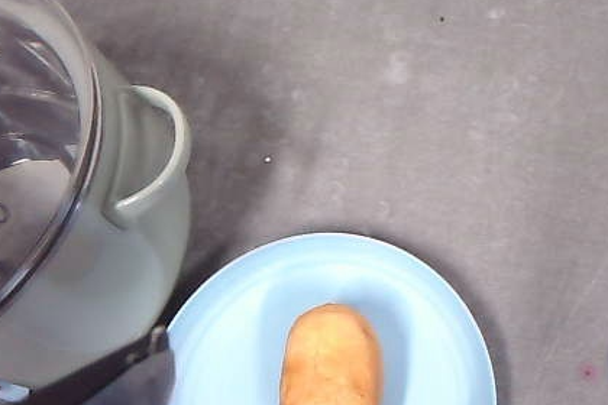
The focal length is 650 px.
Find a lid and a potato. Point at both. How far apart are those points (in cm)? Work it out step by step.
Lid: at (5, 70), depth ≈ 39.8 cm
Potato: at (330, 375), depth ≈ 33.9 cm
Difference across the image ≈ 26.6 cm
Depth difference = 39.8 − 33.9 = 5.9 cm
Total distance = √(difference across the image² + depth difference²) = √(26.6² + 5.9²) = 27.2 cm
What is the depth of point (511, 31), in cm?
48.1
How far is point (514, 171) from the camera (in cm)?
43.9
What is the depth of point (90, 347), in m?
0.356
